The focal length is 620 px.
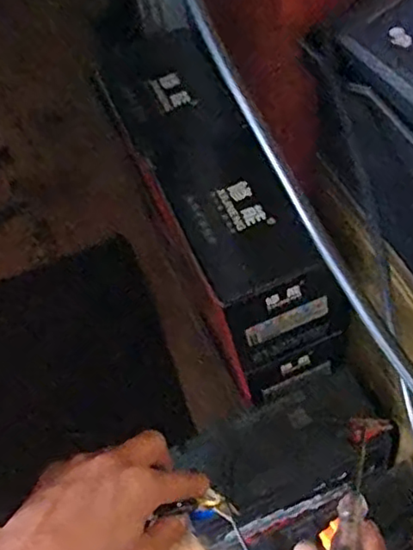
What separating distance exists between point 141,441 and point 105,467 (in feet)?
0.125

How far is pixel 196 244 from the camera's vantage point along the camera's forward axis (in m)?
0.467

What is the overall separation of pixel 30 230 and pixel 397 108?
0.689 m

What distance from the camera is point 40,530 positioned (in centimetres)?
36.1

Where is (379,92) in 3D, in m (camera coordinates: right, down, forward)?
(0.091, -0.093, 0.322)

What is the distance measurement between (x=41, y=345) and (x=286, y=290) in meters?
0.517

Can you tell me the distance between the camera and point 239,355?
0.476 meters

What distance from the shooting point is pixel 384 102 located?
320 millimetres

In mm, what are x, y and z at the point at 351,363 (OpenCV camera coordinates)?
(129, 79, 532)

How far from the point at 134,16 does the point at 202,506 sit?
464mm

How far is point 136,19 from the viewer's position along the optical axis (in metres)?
0.646

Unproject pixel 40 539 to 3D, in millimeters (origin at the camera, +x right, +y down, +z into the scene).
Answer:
(-94, 153, 359)

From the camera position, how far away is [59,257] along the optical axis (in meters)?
0.886

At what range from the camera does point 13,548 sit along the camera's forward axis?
355 millimetres

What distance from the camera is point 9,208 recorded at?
945 millimetres

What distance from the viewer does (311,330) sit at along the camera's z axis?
1.609 ft
